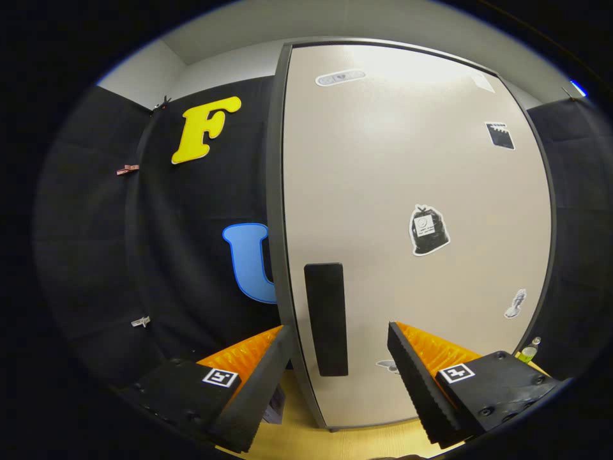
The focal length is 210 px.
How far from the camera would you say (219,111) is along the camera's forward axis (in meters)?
0.643

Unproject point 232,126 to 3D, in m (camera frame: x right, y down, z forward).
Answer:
(-0.287, -0.434, 0.649)

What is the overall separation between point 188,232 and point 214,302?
29.0 centimetres

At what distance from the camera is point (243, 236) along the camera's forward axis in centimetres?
65.9

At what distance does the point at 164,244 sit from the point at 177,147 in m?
0.419

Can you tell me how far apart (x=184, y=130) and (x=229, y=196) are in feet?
1.357

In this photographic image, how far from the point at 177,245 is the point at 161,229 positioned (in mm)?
102

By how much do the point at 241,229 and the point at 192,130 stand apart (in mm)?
515

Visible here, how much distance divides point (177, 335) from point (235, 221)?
592mm

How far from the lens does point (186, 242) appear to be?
0.649 m

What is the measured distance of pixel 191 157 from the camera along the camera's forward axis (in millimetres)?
650

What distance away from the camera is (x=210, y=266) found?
651mm

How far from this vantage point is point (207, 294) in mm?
644

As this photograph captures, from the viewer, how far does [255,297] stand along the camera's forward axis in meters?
0.650

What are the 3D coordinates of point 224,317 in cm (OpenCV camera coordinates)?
(-30.3, 34.3, 64.2)

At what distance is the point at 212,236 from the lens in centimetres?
65.6

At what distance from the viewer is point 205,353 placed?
24.70 inches

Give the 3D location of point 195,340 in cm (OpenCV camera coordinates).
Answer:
(-46.3, 48.3, 63.0)
